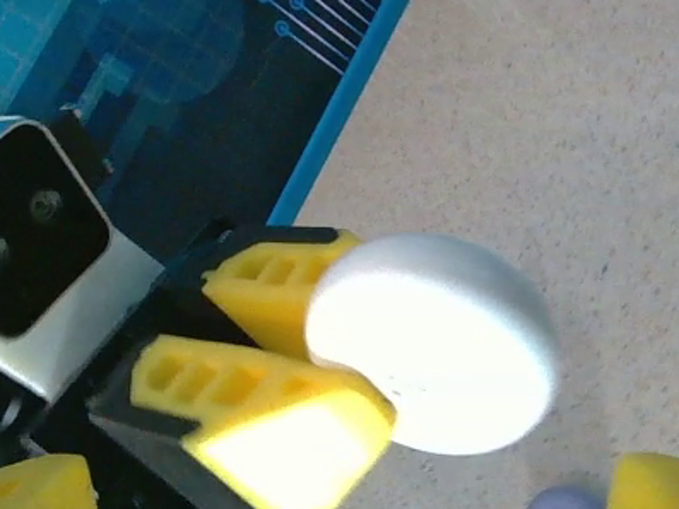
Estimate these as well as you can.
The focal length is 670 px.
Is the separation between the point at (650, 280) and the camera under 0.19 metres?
No.
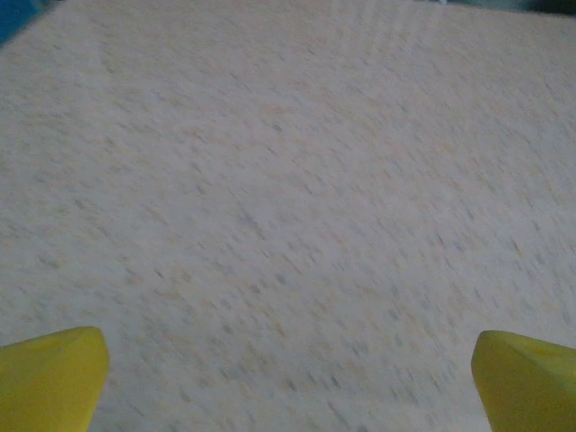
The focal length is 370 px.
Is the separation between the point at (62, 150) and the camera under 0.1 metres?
No.
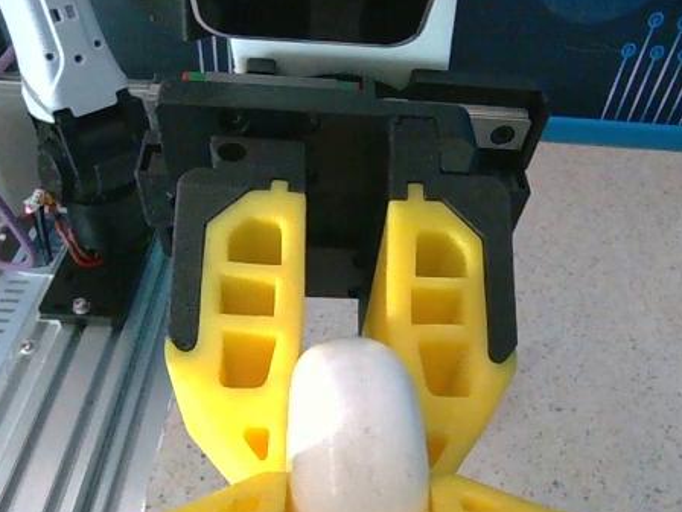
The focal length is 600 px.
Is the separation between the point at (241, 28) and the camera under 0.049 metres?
No.
